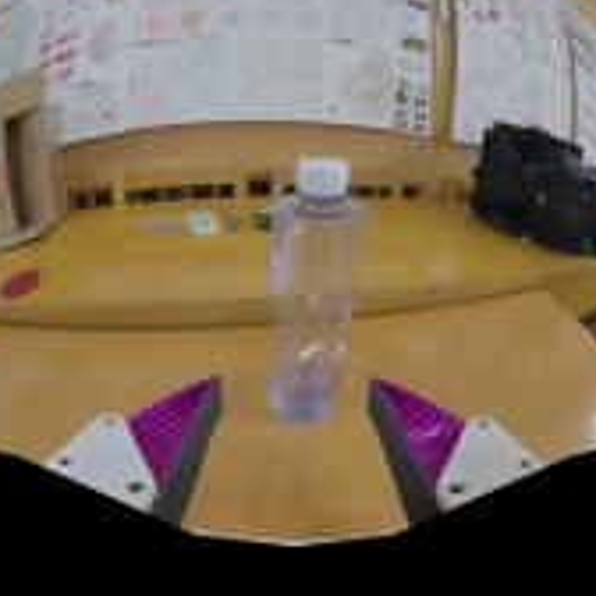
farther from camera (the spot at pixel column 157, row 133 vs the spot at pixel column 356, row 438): The spot at pixel column 157, row 133.
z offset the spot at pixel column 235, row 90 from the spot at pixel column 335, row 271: 417 mm.
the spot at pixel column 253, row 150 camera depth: 726 mm.
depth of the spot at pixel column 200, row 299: 368 mm.
